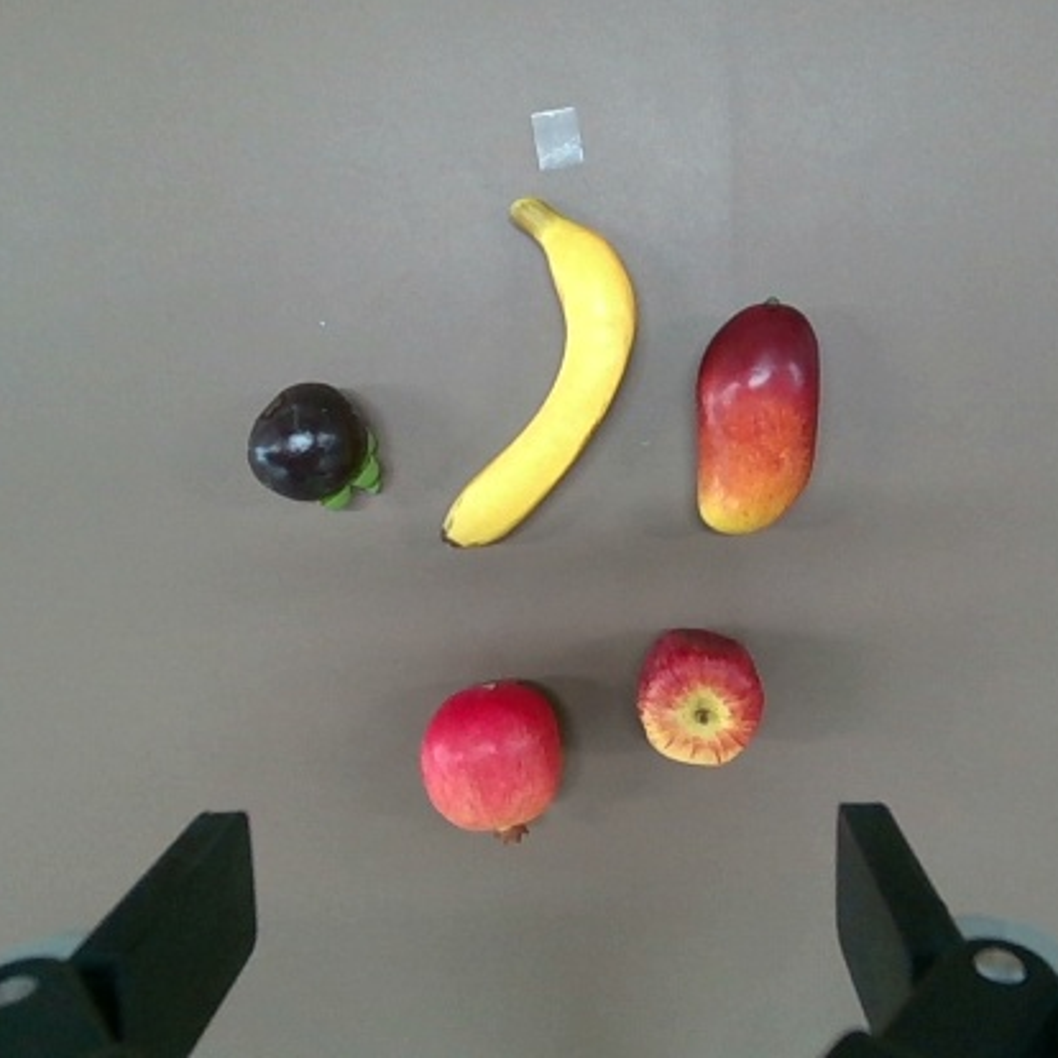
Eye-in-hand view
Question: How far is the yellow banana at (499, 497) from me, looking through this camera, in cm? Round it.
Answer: 52 centimeters

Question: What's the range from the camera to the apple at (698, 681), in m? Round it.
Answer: 0.51 meters

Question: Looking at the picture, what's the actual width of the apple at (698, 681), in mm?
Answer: 65 millimeters

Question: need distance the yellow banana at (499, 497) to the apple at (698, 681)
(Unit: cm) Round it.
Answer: 14 centimeters

